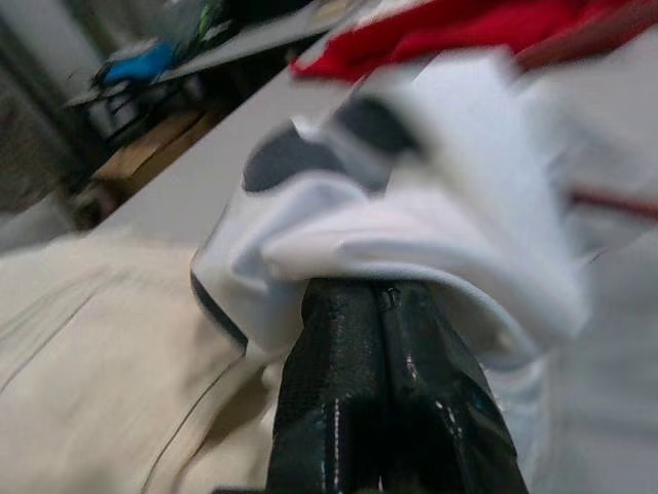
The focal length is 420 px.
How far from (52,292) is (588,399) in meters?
0.273

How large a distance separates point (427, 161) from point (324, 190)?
0.029 meters

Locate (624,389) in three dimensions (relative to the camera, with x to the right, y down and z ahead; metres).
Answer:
(0.128, 0.061, 0.180)

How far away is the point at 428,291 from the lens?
7.3 cm

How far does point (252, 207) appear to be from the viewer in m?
0.101

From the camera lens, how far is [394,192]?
0.097 m

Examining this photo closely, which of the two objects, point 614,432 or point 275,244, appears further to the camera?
point 614,432

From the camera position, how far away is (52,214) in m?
1.033

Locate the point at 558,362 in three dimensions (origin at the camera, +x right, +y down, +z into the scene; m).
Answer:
(0.109, 0.055, 0.199)

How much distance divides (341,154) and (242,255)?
4.5 cm

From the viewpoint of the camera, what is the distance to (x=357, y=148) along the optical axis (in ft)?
0.397

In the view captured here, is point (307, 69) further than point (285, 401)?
Yes

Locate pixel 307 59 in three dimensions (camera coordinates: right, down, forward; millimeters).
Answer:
(-43, -359, 794)

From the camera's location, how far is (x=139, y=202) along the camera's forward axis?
1.898ft

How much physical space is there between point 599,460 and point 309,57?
790mm

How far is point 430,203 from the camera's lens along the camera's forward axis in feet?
0.300

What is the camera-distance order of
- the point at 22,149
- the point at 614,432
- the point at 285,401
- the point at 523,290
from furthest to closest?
1. the point at 22,149
2. the point at 614,432
3. the point at 523,290
4. the point at 285,401

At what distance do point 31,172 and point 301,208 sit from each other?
1.226m

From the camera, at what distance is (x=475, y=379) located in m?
0.061

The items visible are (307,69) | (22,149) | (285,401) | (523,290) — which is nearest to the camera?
(285,401)

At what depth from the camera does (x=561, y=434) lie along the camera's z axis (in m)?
0.176

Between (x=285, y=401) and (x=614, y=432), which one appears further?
(x=614, y=432)
